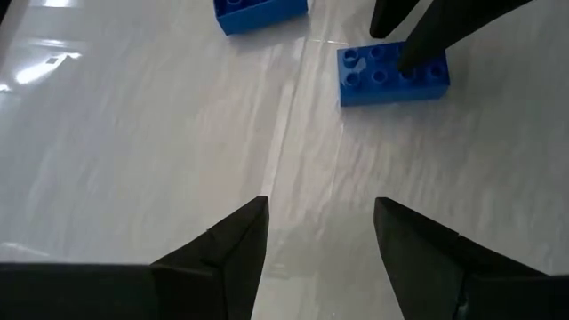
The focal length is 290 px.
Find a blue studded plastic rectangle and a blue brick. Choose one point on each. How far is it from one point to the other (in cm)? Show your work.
Blue studded plastic rectangle: pixel (374, 84), depth: about 17.7 cm
Blue brick: pixel (244, 16), depth: about 20.5 cm
Offset across the image: about 10.2 cm
Depth offset = 20.5 - 17.7 = 2.8 cm
Straight-line distance = sqrt(offset across the image^2 + depth offset^2) = sqrt(10.2^2 + 2.8^2) = 10.6 cm
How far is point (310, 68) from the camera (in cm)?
20.9
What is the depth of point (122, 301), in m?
0.04
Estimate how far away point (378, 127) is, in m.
0.19
